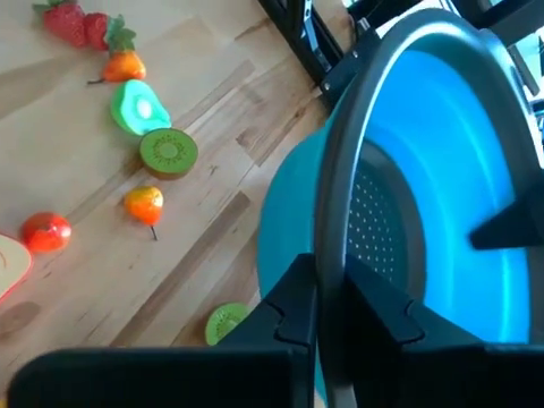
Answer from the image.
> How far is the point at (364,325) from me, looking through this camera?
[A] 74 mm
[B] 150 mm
[A]
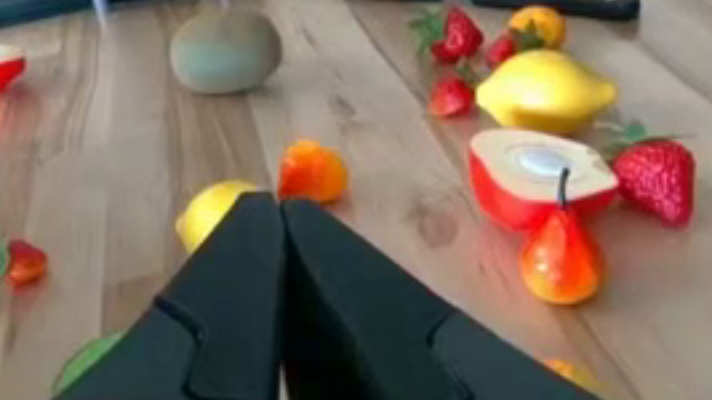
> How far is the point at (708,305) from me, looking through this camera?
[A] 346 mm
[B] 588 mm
[A]
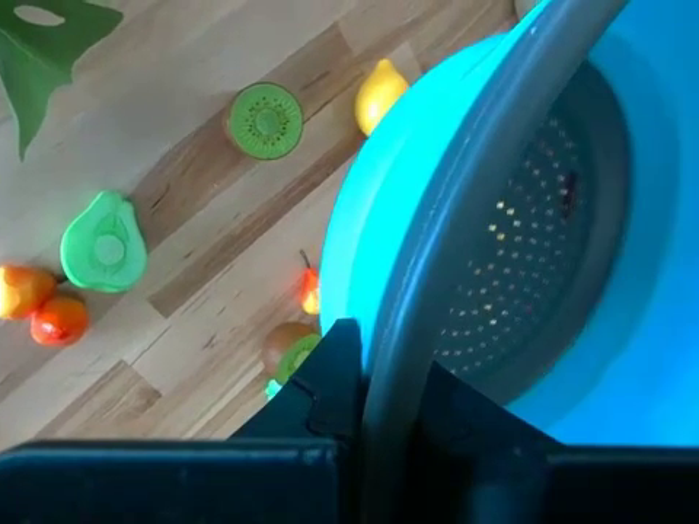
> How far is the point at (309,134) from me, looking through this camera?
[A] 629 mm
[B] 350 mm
[B]
